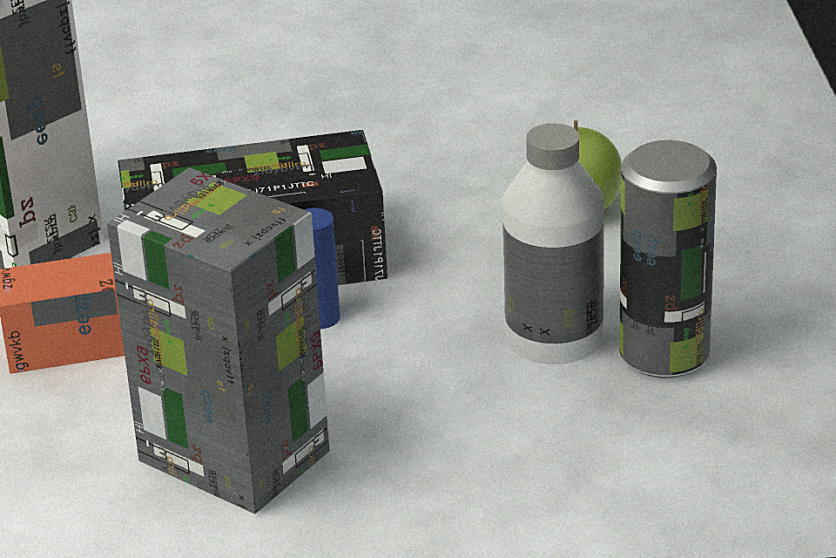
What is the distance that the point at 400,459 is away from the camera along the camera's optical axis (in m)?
1.320

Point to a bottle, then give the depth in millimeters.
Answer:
(553,252), 1344 millimeters

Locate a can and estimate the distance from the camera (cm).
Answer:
(666, 257), 132.1 cm

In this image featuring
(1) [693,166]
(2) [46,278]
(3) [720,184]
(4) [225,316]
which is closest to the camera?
(4) [225,316]

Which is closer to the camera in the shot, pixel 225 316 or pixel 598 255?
pixel 225 316

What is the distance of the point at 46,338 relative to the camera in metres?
1.393

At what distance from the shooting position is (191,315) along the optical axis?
4.043 feet

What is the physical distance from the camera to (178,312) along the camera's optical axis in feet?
4.061

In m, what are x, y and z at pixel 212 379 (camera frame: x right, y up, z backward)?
(-0.109, -0.053, -1.248)

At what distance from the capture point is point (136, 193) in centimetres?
144.0

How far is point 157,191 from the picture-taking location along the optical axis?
126.1cm

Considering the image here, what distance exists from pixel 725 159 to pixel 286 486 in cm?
43.4

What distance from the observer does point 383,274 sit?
1.466m

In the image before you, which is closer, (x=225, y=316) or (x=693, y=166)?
(x=225, y=316)

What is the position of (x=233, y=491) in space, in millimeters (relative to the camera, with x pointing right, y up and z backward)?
(-100, -116, -1286)

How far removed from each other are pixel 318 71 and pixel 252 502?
1.621 ft

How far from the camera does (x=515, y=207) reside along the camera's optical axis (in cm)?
134.4

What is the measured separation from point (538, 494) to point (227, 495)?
0.558 ft
